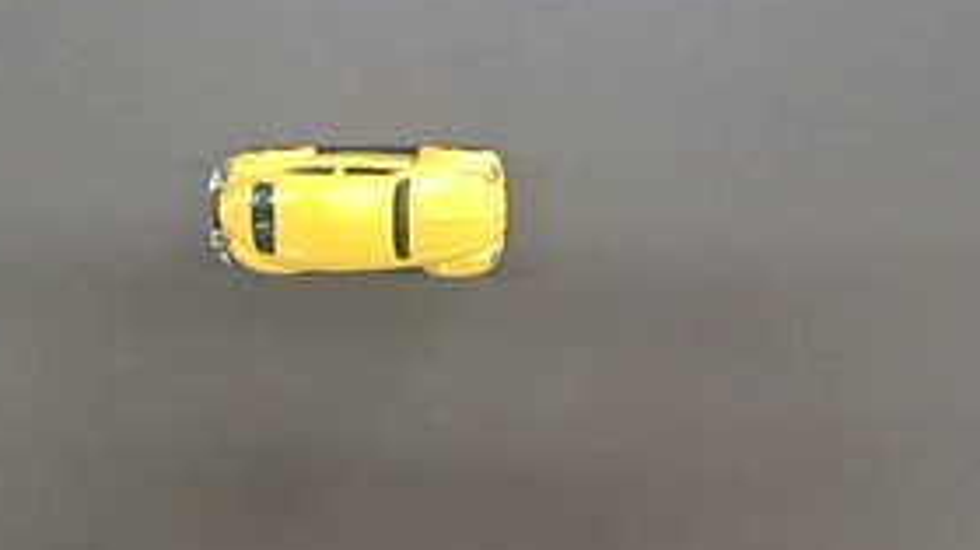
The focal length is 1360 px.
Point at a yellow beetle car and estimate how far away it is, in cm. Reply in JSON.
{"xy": [292, 208], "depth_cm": 48.1}
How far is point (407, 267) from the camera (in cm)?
49.8
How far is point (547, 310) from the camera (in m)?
0.52
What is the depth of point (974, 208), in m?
0.51
